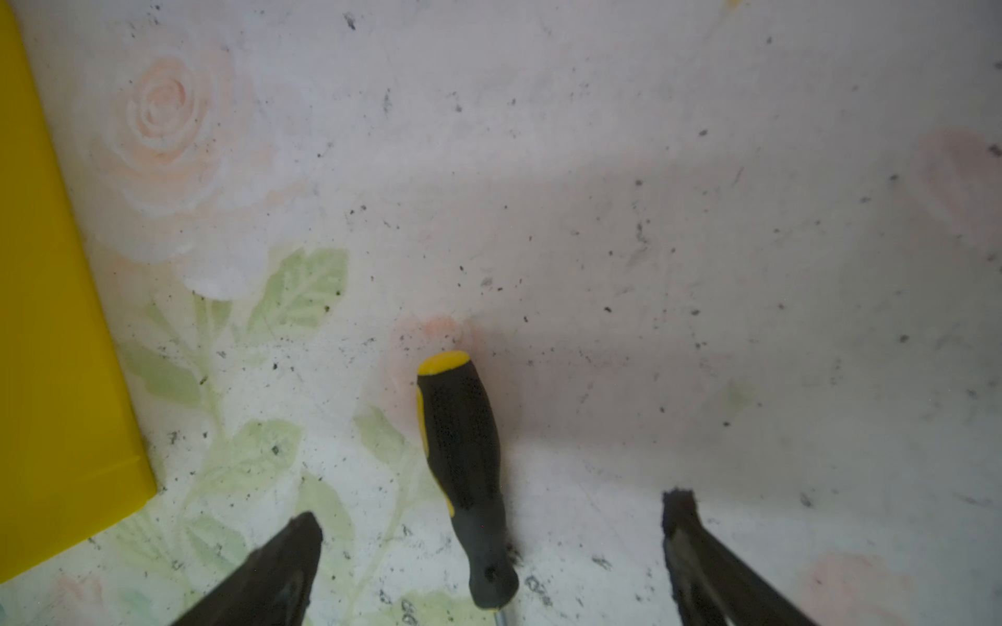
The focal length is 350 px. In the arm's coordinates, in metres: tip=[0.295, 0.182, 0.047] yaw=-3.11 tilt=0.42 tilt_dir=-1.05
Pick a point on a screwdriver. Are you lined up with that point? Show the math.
Screwdriver: pixel (461, 442)
Where the gripper would land: (502, 482)
Error right in the image: about -0.013 m
Error up in the image: about 0.015 m
Image right, in the arm's axes = (cos(yaw), sin(yaw)) = (cos(-3.11), sin(-3.11)) = (-1.000, -0.032)
Image up, in the arm's axes = (-sin(yaw), cos(yaw)) = (0.032, -1.000)
Move = error right * image right + error up * image up = -0.013 * (-1.000, -0.032) + 0.015 * (0.032, -1.000) = (0.013, -0.015) m
New position = tip + move = (0.295, 0.182) + (0.013, -0.015) = (0.308, 0.167) m
Length of the move = sqrt(0.013^2 + (-0.015)^2) = 0.01985 m
Lined up (within 0.02 m)? 0.01985 < 0.02, so yes
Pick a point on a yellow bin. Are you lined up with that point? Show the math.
Yellow bin: pixel (78, 488)
Where the gripper would land: (502, 482)
Error right in the image: about -0.161 m
Error up in the image: about -0.009 m
Image right, in the arm's axes = (cos(yaw), sin(yaw)) = (cos(-3.11), sin(-3.11)) = (-1.000, -0.032)
Image up, in the arm's axes = (-sin(yaw), cos(yaw)) = (0.032, -1.000)
Move = error right * image right + error up * image up = -0.161 * (-1.000, -0.032) + (-0.009) * (0.032, -1.000) = (0.161, 0.014) m
New position = tip + move = (0.295, 0.182) + (0.161, 0.014) = (0.456, 0.196) m
Length of the move = sqrt(0.161^2 + 0.014^2) = 0.162 m
Lined up (within 0.02 m)? 0.162 >= 0.02, so no
